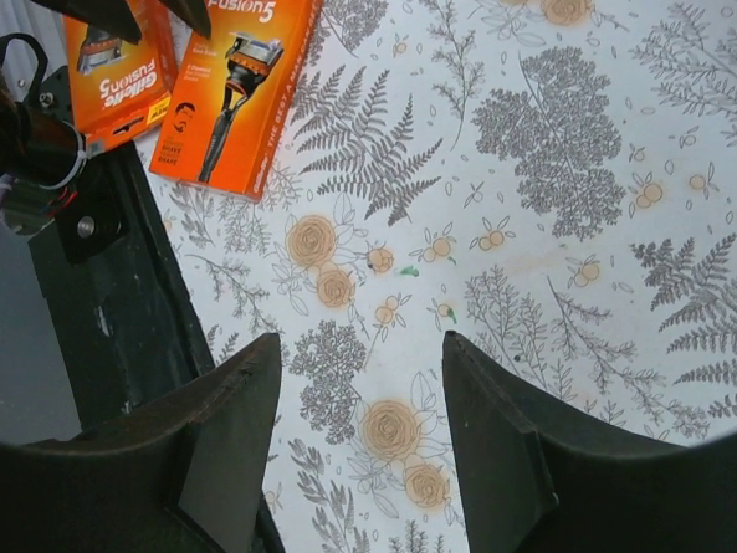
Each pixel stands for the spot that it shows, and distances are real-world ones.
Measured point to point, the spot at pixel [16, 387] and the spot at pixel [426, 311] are 395 millimeters apart.
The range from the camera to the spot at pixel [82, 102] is 439 millimeters.
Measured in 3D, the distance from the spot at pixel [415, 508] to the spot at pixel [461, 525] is 30 millimeters.
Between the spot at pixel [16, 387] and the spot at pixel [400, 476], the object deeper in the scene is the spot at pixel [16, 387].
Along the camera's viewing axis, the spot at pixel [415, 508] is 314 millimeters out.
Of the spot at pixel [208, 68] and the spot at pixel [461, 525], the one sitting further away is the spot at pixel [208, 68].
